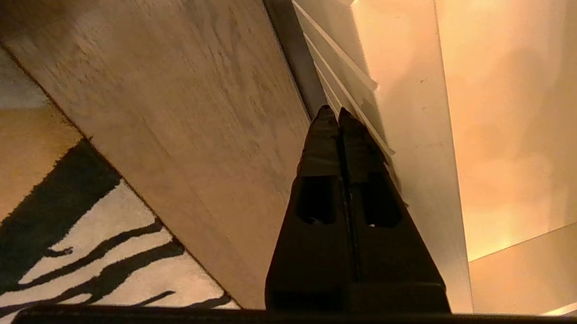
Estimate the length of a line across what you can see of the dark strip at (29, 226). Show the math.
Actual size ≈ 8.8 cm
Edge pixels: (13, 210), (50, 247)
Size in pixels = √((50 - 13)² + (247 - 210)²) = 52 px
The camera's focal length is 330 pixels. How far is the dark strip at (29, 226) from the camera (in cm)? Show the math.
Depth = focal length · actual size / size in pixels = 330 · 8.8 / 52 = 55.8 cm
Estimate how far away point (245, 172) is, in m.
0.599
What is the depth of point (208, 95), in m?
0.515
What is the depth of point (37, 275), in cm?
59.9
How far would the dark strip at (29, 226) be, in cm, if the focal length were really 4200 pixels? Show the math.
Depth = focal length · actual size / size in pixels = 4200 · 8.8 / 52 = 710.8 cm
